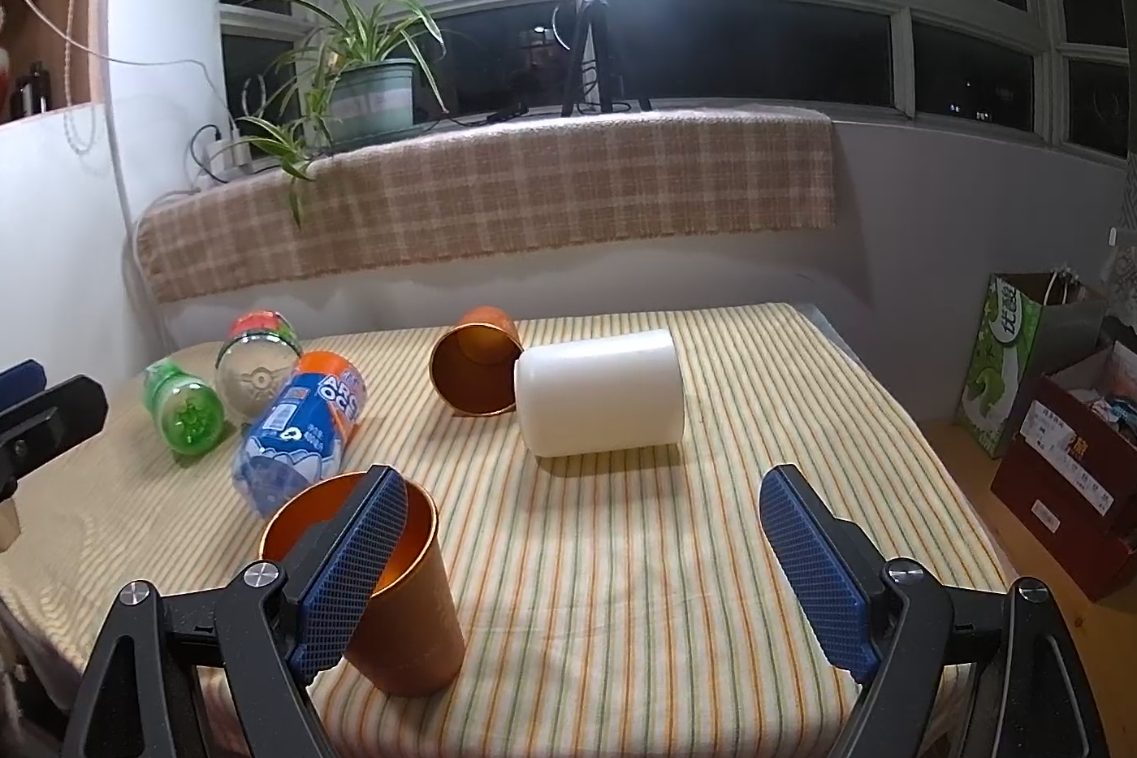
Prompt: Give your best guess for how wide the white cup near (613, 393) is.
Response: approximately 0.065 metres

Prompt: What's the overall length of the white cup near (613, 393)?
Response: approximately 0.094 metres

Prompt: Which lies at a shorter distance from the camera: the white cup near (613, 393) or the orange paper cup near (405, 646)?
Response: the orange paper cup

